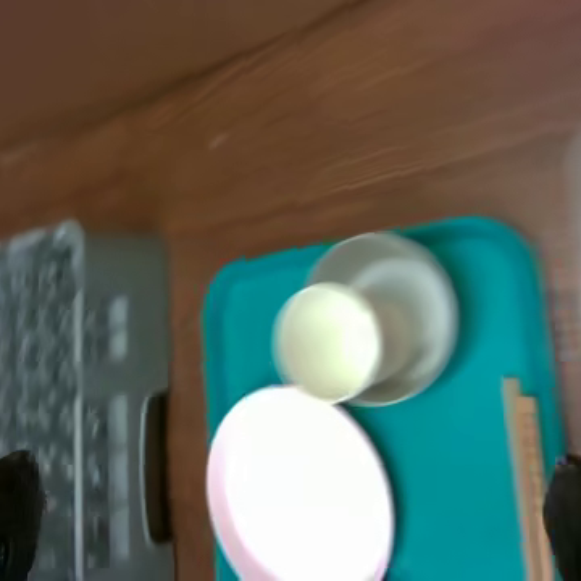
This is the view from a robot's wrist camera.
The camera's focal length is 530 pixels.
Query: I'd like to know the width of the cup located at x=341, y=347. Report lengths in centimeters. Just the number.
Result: 9.2
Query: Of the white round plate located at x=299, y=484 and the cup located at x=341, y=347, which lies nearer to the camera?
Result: cup
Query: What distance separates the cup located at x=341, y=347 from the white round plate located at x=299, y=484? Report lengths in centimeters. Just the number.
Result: 17.2
